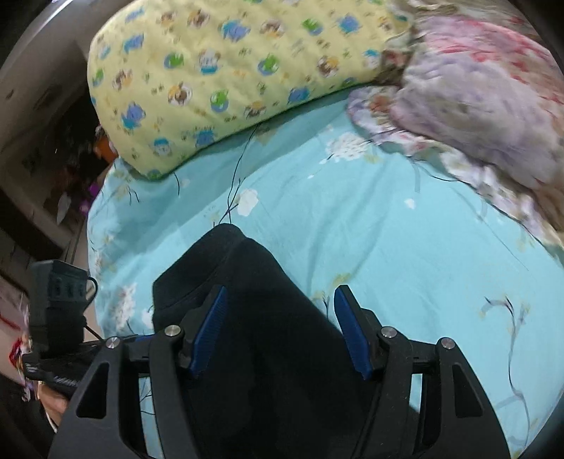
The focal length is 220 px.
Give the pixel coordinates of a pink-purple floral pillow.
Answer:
[475, 105]

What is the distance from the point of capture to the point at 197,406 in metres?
0.113

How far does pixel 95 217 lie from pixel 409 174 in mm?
439

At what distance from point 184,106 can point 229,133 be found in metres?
0.072

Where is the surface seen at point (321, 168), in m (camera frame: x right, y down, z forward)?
(0.043, -0.068, 0.217)

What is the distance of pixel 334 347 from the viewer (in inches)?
5.03

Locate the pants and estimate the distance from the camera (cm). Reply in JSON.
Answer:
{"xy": [254, 317], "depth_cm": 15.0}

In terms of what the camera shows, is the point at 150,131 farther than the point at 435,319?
Yes

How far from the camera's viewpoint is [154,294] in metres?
0.181

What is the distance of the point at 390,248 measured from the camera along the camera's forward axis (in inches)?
6.16

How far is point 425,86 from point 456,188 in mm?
131

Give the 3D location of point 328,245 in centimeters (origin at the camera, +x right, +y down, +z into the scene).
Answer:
(3.9, 1.0, 17.4)

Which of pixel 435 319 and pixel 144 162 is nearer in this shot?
pixel 435 319

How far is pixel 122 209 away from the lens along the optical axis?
25.2cm

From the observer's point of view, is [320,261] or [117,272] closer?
[320,261]

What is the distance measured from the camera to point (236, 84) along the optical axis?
0.204 m

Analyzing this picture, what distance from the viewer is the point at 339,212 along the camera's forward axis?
187 mm

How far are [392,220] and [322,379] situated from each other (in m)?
0.136

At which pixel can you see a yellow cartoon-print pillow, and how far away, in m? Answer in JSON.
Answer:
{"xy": [229, 71], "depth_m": 0.192}

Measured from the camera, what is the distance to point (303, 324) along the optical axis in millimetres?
140
